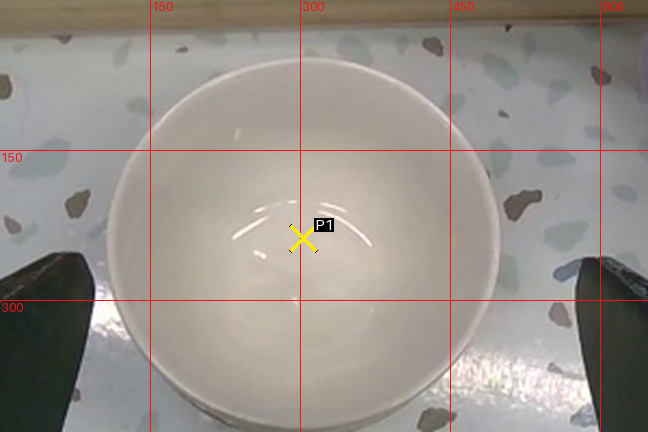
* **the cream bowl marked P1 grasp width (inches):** 4.5
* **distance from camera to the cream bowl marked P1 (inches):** 11.9
